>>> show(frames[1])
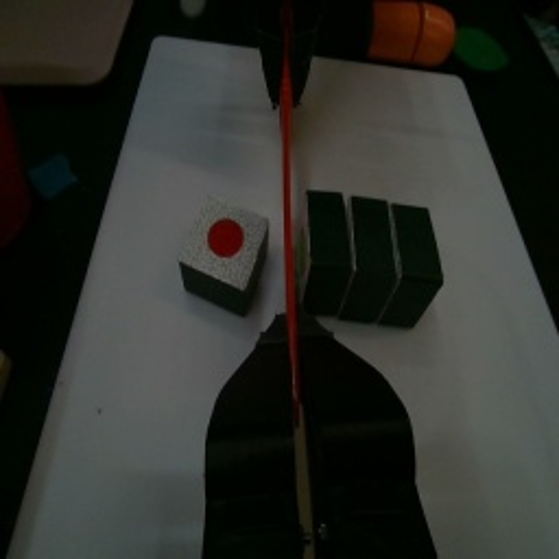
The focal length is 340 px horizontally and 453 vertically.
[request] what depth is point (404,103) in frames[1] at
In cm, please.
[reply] 28.2
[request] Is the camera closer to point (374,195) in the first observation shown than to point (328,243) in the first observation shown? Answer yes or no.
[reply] No.
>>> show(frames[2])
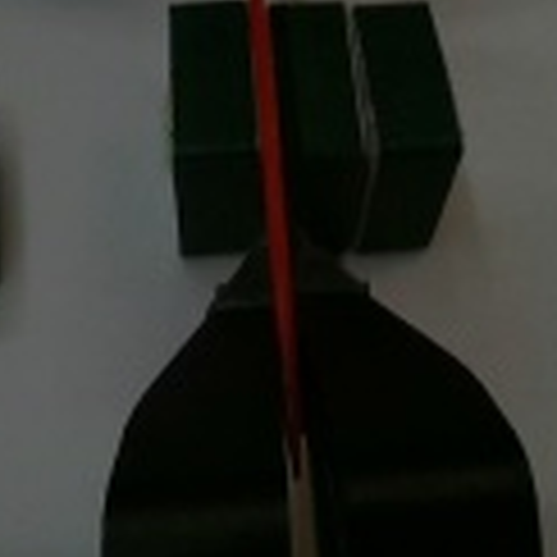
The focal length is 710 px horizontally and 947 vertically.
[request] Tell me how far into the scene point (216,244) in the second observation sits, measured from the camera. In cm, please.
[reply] 19.5
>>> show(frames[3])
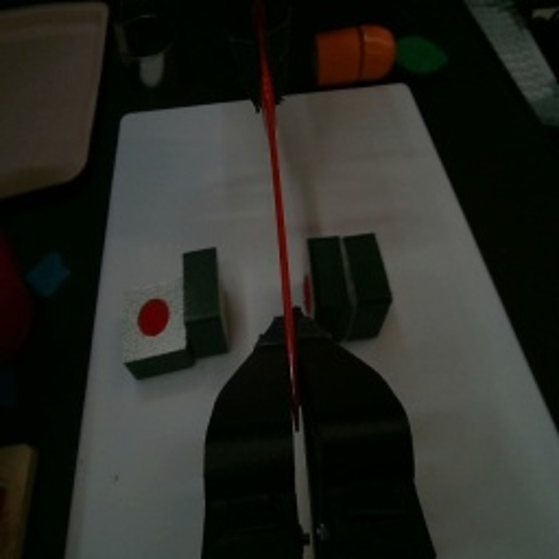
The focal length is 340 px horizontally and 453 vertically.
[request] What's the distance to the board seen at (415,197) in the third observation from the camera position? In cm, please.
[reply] 28.9
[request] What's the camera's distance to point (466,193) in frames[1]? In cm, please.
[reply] 24.7
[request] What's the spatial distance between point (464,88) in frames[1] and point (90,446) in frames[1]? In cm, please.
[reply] 34.9
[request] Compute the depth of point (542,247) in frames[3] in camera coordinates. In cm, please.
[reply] 27.1
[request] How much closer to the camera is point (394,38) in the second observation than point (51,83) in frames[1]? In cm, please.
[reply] 6.3
